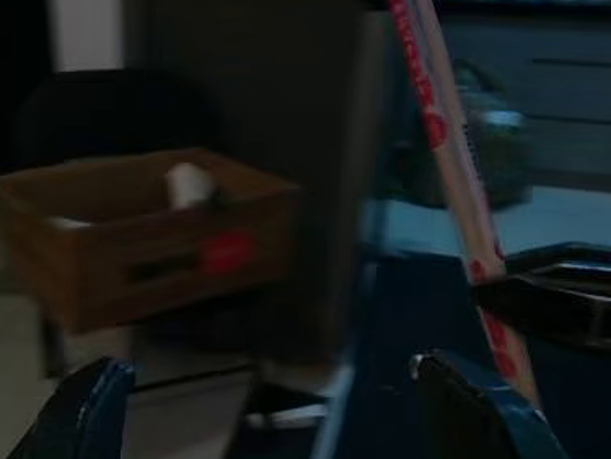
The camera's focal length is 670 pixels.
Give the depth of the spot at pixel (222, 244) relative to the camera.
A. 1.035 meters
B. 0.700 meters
A

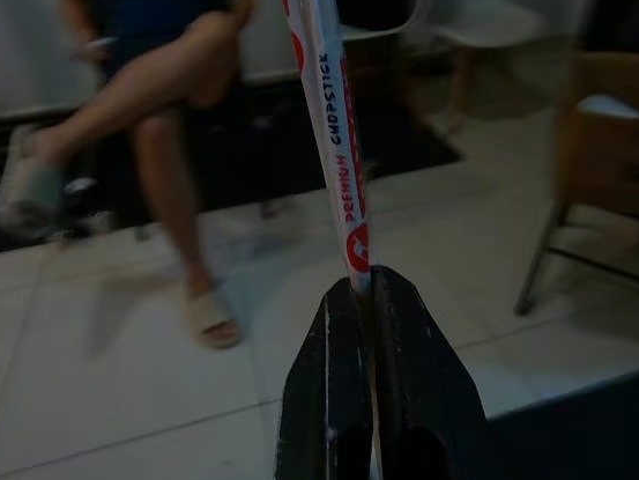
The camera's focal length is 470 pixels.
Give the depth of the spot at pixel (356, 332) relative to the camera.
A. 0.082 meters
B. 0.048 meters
A

